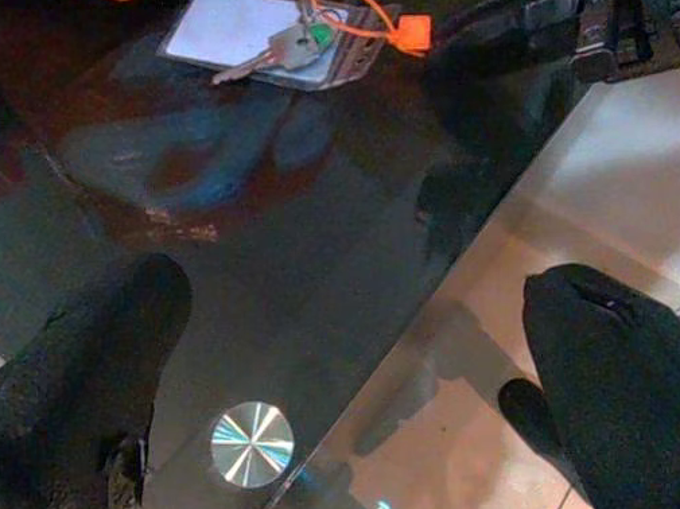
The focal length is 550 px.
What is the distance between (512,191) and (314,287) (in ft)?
0.34

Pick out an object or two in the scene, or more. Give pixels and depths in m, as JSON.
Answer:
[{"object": "keys", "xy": [279, 42], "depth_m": 0.284}]

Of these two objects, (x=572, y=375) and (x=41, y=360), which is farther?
(x=572, y=375)

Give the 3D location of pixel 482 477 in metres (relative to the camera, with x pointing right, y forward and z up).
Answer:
(0.187, 0.738, -0.293)

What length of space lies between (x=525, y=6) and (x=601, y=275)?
0.22m

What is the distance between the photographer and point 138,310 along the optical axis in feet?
0.26

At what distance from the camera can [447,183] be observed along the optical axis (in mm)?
259

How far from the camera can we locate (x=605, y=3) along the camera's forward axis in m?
0.23

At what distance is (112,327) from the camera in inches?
2.88

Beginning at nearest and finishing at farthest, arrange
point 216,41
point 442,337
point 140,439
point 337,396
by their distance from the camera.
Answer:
point 140,439 < point 337,396 < point 216,41 < point 442,337

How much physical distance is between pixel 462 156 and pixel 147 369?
211 mm

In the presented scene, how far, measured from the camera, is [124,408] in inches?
2.92

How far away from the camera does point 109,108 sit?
0.918 ft

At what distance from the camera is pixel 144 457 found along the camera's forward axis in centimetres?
8.2

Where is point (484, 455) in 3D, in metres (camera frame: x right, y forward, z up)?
(0.191, 0.748, -0.269)

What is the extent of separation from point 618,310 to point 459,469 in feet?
2.38

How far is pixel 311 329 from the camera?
0.747 feet

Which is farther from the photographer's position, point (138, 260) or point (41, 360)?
point (138, 260)
